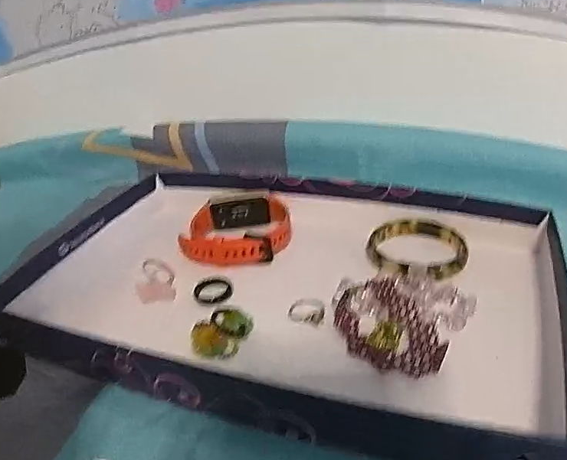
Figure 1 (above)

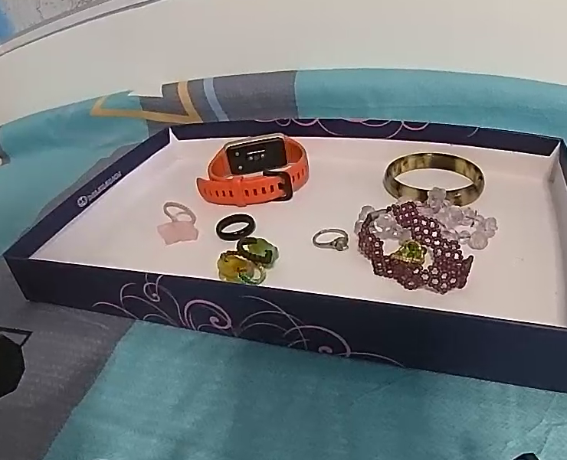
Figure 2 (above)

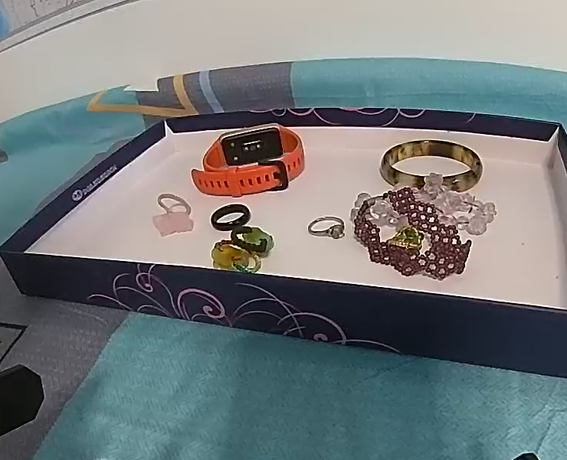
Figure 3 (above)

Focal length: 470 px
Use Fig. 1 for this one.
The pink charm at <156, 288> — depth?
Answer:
About 0.27 m.
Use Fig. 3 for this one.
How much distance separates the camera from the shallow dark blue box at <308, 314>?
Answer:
0.17 m or so.
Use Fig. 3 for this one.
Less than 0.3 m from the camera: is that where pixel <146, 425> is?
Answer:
yep
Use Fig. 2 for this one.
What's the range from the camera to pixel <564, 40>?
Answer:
Close to 0.32 m.
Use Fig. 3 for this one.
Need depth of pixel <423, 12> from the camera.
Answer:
I'd say 0.35 m.
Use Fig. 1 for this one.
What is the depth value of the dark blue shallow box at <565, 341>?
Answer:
I'd say 0.17 m.
